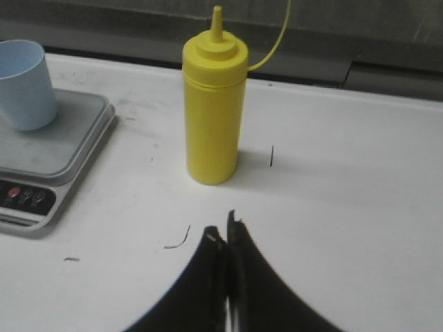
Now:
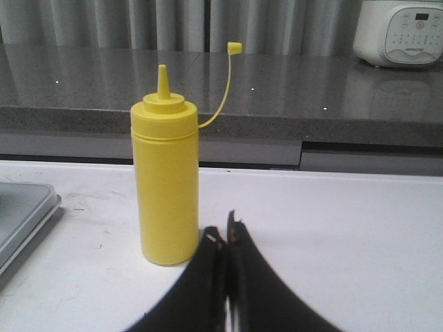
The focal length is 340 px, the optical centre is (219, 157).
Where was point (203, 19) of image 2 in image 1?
out of view
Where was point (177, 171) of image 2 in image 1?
[223, 115]
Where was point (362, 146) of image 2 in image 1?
[417, 69]
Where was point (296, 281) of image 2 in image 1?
[319, 209]
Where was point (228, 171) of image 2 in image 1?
[271, 84]
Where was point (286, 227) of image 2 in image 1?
[319, 155]
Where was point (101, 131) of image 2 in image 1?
[146, 36]
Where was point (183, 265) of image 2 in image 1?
[222, 185]
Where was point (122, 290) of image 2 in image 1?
[171, 202]
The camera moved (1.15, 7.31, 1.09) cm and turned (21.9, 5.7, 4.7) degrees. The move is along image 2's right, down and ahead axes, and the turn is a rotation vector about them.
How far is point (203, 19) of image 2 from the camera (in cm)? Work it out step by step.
Match in image 1: out of view, so can't triangulate
Depth by eye ≈ 105.0 cm
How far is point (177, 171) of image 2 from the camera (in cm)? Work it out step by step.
Match in image 1: (223, 115)
Lens distortion: small
Without the rotation = (223, 115) rotated by (-21.9, -5.7, -4.7) degrees = (190, 249)
Shift in y = 249 - 171 = 78 px
Pixels from centre = 249 - 157 = 92 px
Depth = (focal length · move down - pixels from centre · move ahead) / shift = (340 · 7.31 - 92 · 1.09) / 78 = (2485.4 - 100.28) / 78 = 2385.12 / 78 = 30.6 cm
